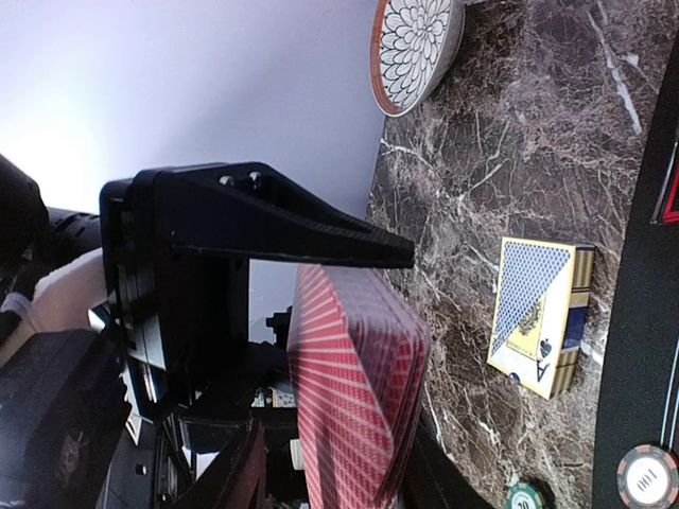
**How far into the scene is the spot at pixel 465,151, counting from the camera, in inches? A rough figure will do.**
12in

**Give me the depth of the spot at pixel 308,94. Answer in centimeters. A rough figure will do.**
49cm

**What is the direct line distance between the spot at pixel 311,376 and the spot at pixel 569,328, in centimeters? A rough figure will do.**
15cm

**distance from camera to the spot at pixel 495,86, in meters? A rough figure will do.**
0.25m

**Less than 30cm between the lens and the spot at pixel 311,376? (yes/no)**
yes

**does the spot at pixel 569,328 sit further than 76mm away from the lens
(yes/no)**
yes

